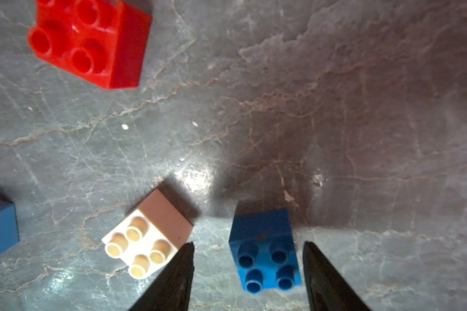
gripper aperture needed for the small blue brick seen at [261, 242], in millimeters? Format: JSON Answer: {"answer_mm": 29}
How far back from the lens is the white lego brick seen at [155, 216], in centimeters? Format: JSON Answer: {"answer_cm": 10.1}
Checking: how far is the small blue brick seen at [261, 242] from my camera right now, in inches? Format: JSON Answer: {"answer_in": 3.7}
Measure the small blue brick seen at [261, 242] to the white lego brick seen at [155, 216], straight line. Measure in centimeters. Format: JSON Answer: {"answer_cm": 5.7}
